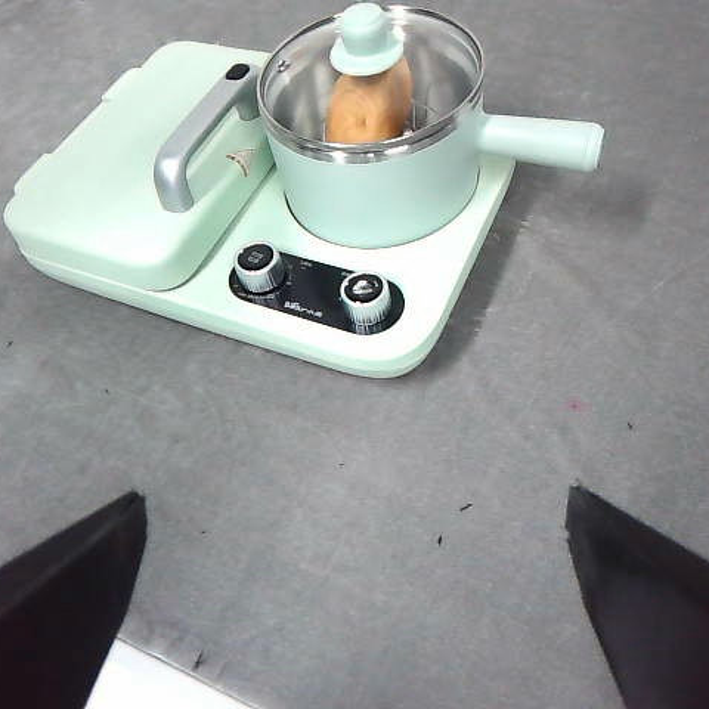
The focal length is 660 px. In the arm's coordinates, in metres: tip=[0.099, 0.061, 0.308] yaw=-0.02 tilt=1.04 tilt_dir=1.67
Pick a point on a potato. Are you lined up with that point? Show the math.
Potato: at (368, 102)
Spot straight below the gripper: below the picture
Gap right in the picture ~ -0.021 m
Gap up in the picture ~ 0.361 m
Picture right, in the arm's axes = (cos(yaw), sin(yaw)) = (cos(-0.02), sin(-0.02)) = (1.000, -0.020)
Picture up, in the arm's axes = (-sin(yaw), cos(yaw)) = (0.020, 1.000)
Move = gap right * picture right + gap up * picture up = -0.021 * (1.000, -0.020) + 0.361 * (0.020, 1.000) = (-0.014, 0.361) m
New position = tip + move = (0.099, 0.061) + (-0.014, 0.361) = (0.085, 0.422) m
Length of the move = sqrt((-0.014)**2 + 0.361**2) = 0.361 m
Lined up (within 0.02 m)? 0.361 >= 0.02, so no
